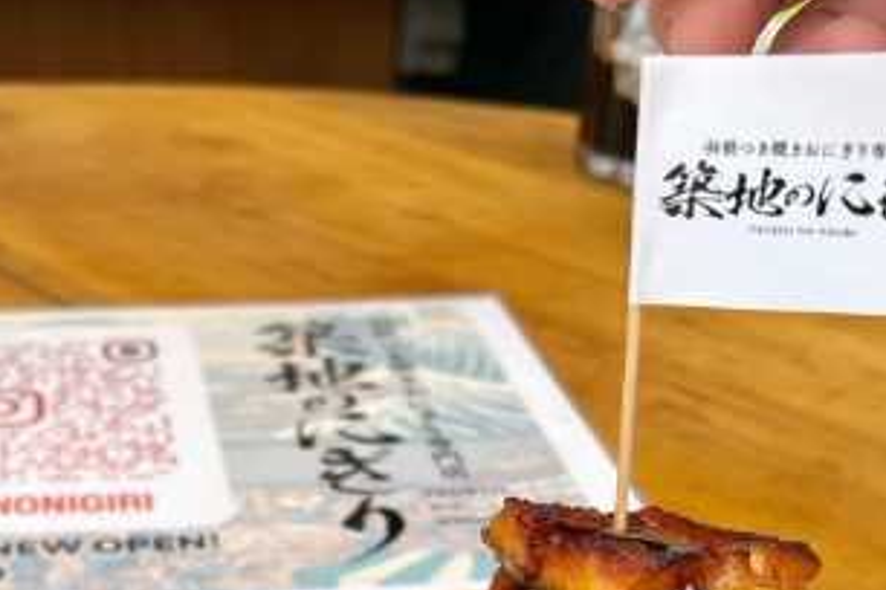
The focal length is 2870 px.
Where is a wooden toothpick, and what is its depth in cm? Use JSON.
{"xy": [629, 417], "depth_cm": 48.1}
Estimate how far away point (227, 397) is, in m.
0.69
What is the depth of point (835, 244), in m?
0.46
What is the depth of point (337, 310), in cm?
74.8
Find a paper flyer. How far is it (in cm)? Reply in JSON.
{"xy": [53, 464], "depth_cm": 65.2}
